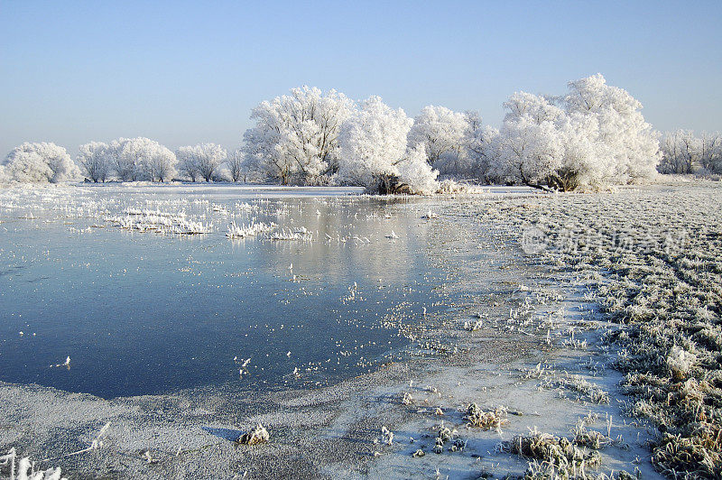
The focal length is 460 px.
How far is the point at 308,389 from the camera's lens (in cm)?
571

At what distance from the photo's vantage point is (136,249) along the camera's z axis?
15.3 metres

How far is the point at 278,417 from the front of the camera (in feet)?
16.6

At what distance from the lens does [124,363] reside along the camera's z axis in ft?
21.3

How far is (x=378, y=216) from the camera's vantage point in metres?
26.7

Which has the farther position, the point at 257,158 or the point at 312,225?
the point at 257,158

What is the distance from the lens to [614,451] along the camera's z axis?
4.34 meters

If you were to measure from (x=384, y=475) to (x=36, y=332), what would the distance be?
6694 millimetres

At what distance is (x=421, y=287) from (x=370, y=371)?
464cm

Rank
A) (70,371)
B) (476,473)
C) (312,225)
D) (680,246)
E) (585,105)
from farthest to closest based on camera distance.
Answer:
(585,105)
(312,225)
(680,246)
(70,371)
(476,473)

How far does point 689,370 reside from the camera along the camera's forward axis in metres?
5.78

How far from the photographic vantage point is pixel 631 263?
1248cm

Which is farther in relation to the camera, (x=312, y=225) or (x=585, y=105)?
(x=585, y=105)

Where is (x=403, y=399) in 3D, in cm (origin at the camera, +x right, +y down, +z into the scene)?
(50, 188, 539)

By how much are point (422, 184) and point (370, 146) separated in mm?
6411

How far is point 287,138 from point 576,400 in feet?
202

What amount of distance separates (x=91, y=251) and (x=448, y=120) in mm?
69435

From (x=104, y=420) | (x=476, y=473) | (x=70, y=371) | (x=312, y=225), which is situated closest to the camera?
(x=476, y=473)

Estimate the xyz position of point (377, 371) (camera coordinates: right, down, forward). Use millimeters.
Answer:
(228, 1793, 6246)

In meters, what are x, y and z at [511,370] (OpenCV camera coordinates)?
(2.05, 1.78, 6.25)

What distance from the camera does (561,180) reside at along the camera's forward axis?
153 feet

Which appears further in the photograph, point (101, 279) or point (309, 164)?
point (309, 164)

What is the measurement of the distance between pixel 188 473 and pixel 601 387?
4815 mm
